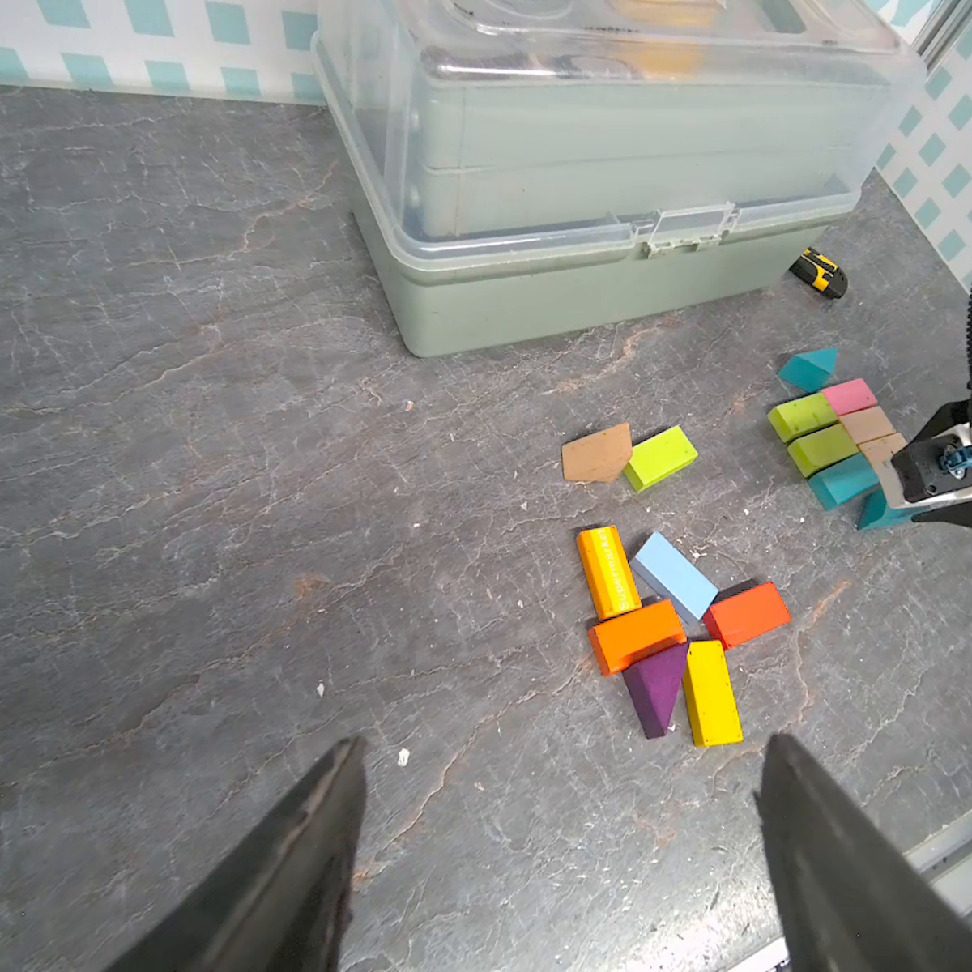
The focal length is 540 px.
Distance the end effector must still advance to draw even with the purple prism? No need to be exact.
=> 18cm.
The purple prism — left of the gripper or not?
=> Nope.
